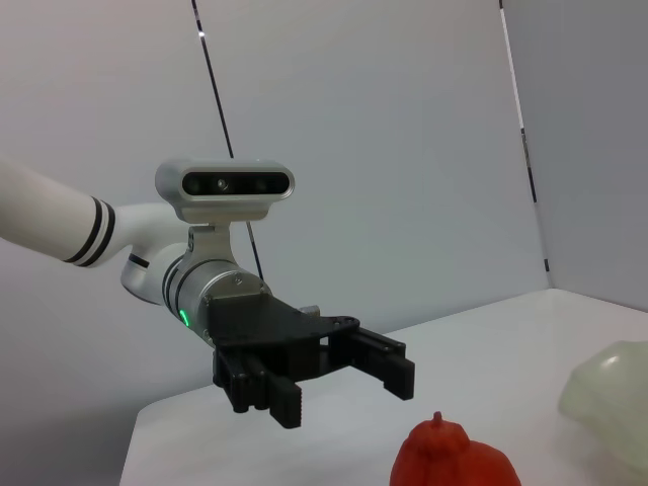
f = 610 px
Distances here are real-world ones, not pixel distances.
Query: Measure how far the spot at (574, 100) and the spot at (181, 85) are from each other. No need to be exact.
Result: Approximately 49 centimetres.
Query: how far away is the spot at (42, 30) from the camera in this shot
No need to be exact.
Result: Maybe 76 centimetres.
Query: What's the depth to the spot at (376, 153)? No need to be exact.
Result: The camera is 84 centimetres from the spot at (376, 153).
